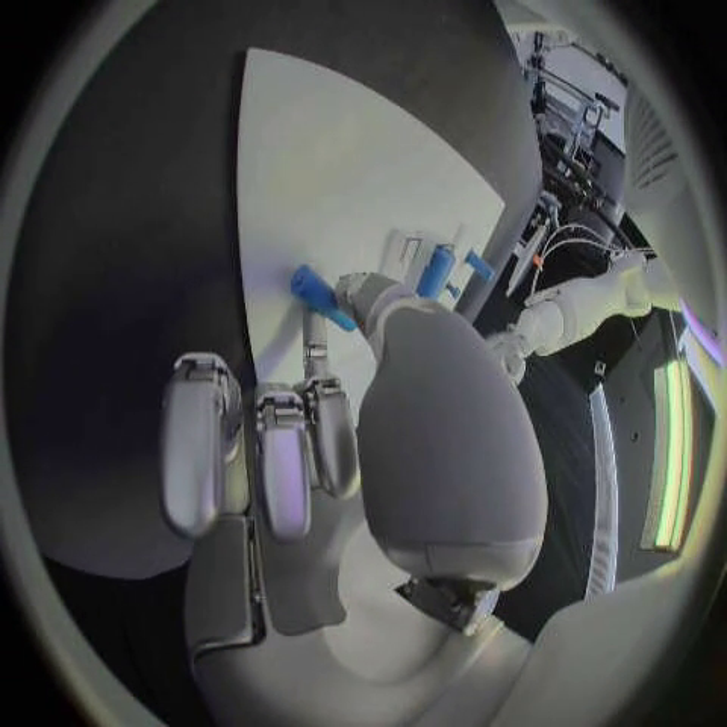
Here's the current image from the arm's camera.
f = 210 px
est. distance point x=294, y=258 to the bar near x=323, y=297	0.03 metres
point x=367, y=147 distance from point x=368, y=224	0.04 metres
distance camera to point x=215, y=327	0.10 metres
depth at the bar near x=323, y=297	0.13 metres
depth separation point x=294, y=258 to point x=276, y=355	0.04 metres
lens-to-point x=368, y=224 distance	0.13 metres
